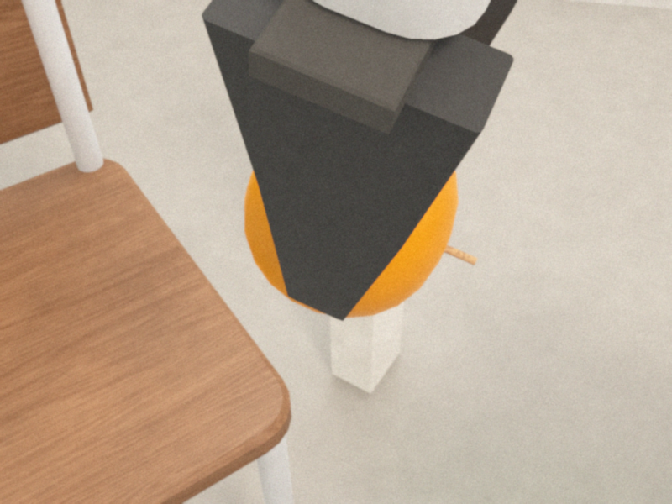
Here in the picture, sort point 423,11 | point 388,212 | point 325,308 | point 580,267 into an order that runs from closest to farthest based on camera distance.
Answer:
point 423,11, point 388,212, point 325,308, point 580,267

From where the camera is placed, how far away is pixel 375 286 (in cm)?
21.3

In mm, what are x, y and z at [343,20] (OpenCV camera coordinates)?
(1, -32, 106)

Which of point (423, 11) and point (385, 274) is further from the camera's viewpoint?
point (385, 274)

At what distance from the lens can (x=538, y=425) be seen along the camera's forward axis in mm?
1123

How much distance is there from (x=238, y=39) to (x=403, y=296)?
12.5cm

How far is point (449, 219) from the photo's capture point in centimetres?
22.0

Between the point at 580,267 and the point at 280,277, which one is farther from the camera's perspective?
the point at 580,267

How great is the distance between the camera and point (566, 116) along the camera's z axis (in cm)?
164.1

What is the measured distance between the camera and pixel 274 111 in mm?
128

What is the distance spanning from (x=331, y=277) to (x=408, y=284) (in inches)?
1.46

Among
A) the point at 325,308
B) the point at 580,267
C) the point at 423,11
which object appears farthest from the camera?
the point at 580,267

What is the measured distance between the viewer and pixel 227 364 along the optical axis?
648 millimetres

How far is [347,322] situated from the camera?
1.069 metres

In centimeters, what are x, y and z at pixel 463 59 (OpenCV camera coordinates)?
(1.9, -2.9, 11.3)

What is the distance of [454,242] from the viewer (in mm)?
1385

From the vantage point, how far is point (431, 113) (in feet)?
0.353

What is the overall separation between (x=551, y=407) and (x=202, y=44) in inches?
48.13

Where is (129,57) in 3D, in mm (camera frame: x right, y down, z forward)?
(-495, -467, 1824)

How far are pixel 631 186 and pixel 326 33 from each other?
149.8cm

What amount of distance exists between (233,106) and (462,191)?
4.506ft

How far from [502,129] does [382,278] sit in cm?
146.6
